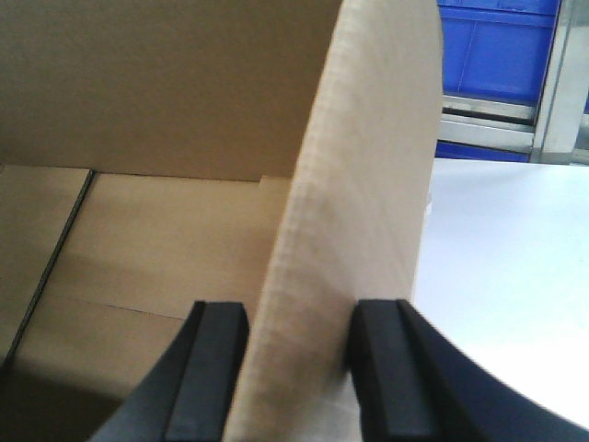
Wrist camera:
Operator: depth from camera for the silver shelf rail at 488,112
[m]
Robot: 0.711
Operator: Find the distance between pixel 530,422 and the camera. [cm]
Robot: 6.2
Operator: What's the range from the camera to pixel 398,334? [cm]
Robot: 9.0
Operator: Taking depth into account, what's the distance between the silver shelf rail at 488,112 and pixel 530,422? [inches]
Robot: 28.5
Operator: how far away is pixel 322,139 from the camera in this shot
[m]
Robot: 0.093
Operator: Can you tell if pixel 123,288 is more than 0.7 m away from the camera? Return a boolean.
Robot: false
